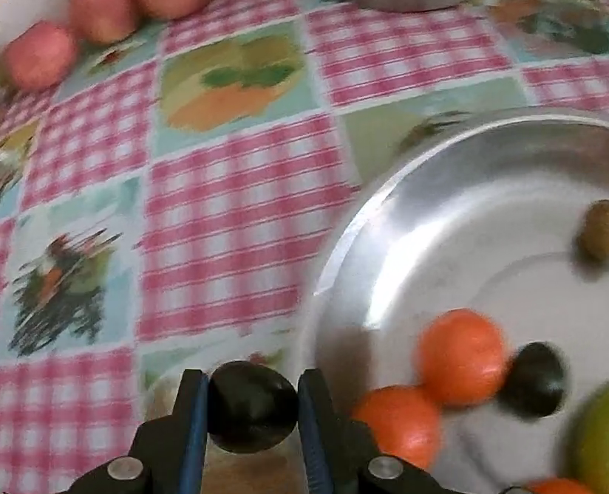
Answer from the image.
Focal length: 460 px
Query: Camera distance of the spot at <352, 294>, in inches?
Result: 7
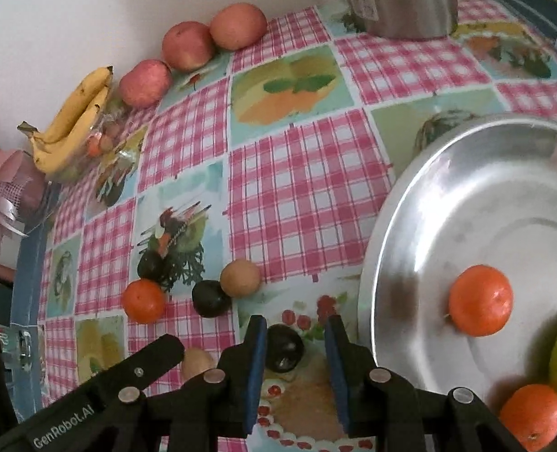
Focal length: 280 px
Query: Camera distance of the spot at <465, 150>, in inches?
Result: 5
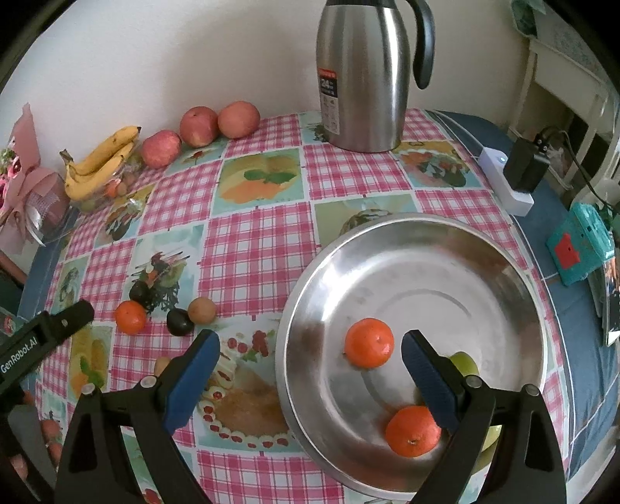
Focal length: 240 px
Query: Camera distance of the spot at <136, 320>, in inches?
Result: 7
